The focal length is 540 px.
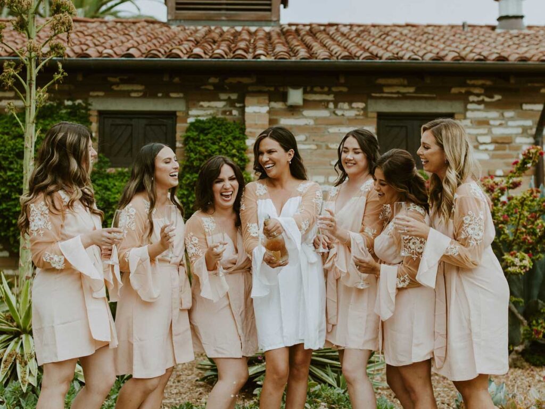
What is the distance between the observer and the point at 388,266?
133 inches

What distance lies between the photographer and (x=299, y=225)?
11.6ft

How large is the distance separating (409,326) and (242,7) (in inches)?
390

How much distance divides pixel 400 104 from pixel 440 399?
5284mm

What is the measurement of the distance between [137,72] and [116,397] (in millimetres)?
5892

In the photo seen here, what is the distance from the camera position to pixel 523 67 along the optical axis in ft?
27.9

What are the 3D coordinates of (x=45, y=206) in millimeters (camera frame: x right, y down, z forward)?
(-1318, 11, 3131)

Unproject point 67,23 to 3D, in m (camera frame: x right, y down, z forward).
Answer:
(-1.93, -1.70, 5.09)

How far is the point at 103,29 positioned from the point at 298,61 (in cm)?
460

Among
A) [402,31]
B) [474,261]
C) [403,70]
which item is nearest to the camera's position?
[474,261]

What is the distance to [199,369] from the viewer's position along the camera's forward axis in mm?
6004

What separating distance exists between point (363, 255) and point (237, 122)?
5.83 meters

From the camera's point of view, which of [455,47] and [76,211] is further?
[455,47]

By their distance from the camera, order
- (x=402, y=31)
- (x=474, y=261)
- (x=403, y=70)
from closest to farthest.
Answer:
(x=474, y=261)
(x=403, y=70)
(x=402, y=31)

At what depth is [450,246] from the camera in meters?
3.08

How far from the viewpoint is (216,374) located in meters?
5.35

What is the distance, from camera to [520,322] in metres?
6.29

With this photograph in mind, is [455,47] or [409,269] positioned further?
[455,47]

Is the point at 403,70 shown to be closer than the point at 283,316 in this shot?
No

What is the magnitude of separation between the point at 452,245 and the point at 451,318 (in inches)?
17.7

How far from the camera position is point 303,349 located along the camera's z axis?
3.60m

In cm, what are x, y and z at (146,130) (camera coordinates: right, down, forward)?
(-215, -125, 916)

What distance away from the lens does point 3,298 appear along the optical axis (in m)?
5.52
